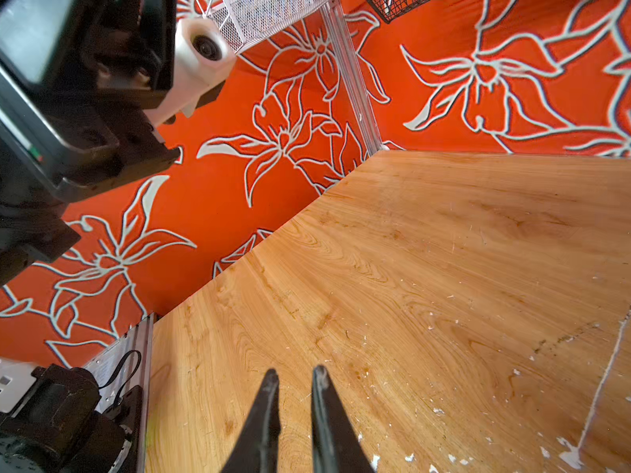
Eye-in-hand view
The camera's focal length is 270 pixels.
am i right that point (294, 113) is further from camera than point (51, 118)
Return a boolean. Answer: True
Find the distance between point (502, 237) and the camera. Answer: Approximately 364 mm
Point (424, 164) closer than point (130, 384)? Return a boolean. Answer: False
How far is point (160, 385) from me, looking through this camera? Answer: Approximately 418 mm
What's the 3D distance point (502, 237) to point (294, 113)? Answer: Approximately 517 mm
